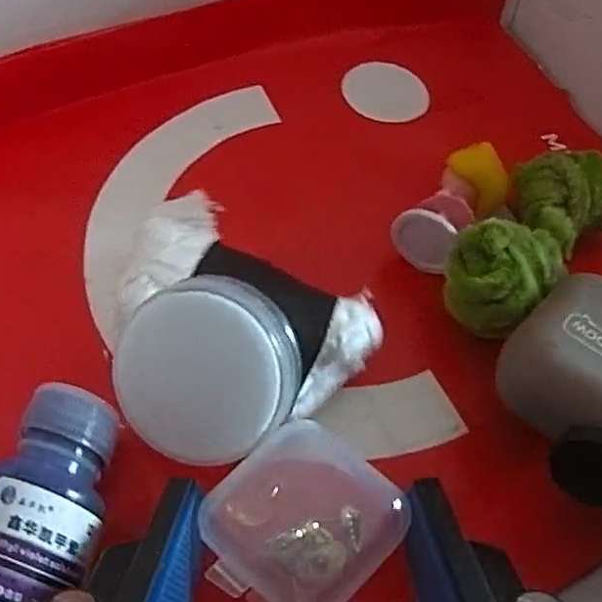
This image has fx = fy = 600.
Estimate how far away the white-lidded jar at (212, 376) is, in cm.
12.4
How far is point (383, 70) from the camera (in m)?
0.210
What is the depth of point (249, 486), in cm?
11.3
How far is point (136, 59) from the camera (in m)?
0.186
